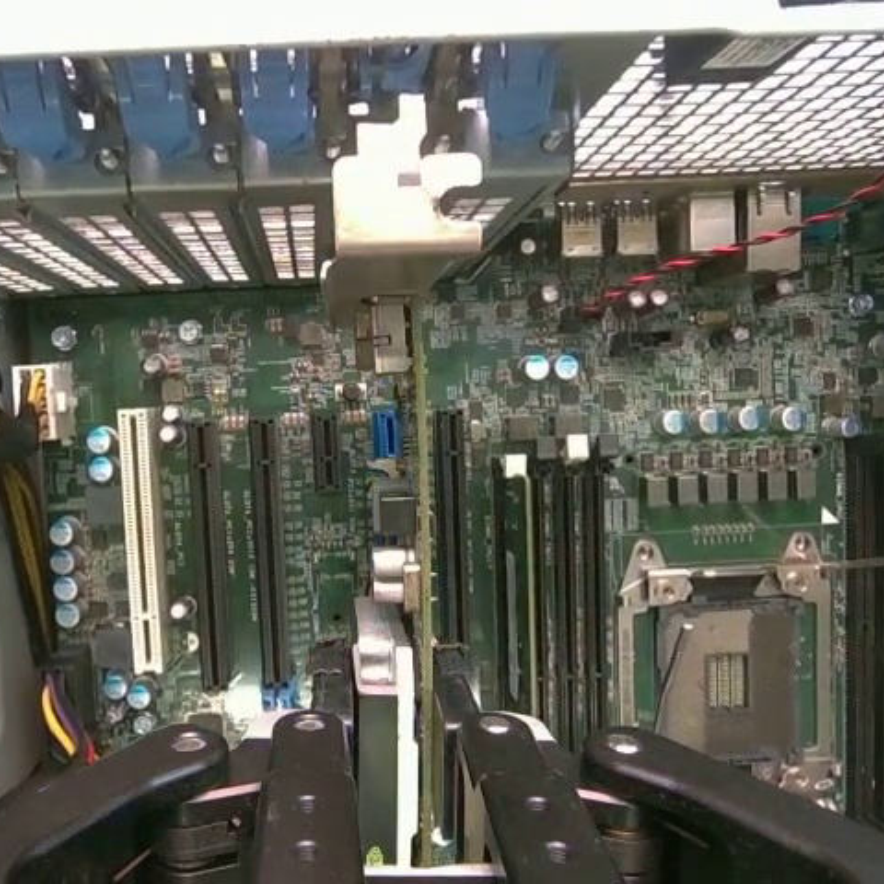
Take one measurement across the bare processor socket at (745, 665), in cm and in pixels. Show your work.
Actual size ≈ 7.8 cm
Edge pixels: (617, 670), (832, 663)
Apparent size = √((832 − 617)² + (670 − 663)²) = 215 px
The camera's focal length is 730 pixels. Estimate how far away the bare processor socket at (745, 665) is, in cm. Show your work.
Depth = focal length × actual size / apparent size = 730 × 7.8 / 215 = 26.5 cm
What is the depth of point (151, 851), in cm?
9.3
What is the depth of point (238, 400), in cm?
24.3
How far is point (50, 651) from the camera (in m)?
0.24
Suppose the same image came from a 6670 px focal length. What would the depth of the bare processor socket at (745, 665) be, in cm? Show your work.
Depth = focal length × actual size / apparent size = 6670 × 7.8 / 215 = 242.0 cm
